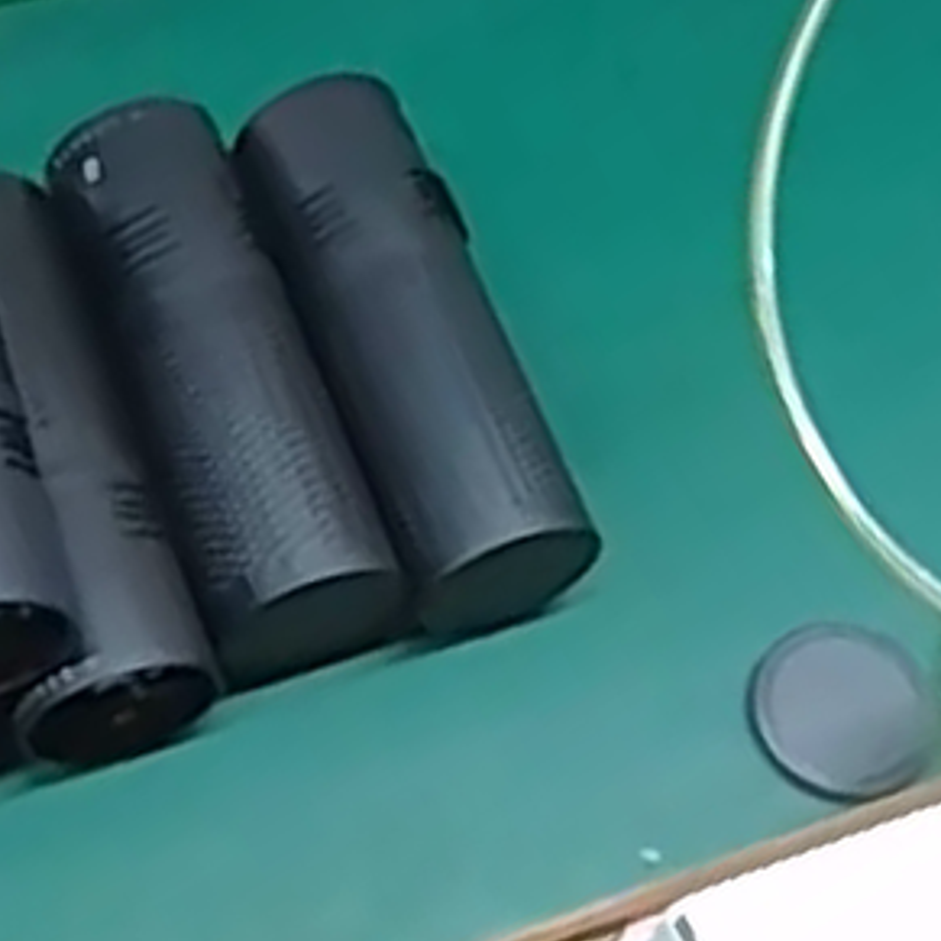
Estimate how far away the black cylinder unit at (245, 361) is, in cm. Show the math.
Edge pixels: (123, 105), (328, 663)
Real span ≈ 16.9 cm
Span in pixels = sqrt((328 - 123)^2 + (663 - 105)^2) = 594 px
Focal length ≈ 2040 px
Depth = focal length * real span / span in pixels = 2040 * 16.9 / 594 = 58.0 cm
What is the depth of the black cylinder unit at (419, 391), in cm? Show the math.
Edge pixels: (308, 81), (519, 624)
Real span ≈ 17.0 cm
Span in pixels = sqrt((519 - 308)^2 + (624 - 81)^2) = 583 px
Depth = focal length * real span / span in pixels = 2040 * 17.0 / 583 = 59.5 cm
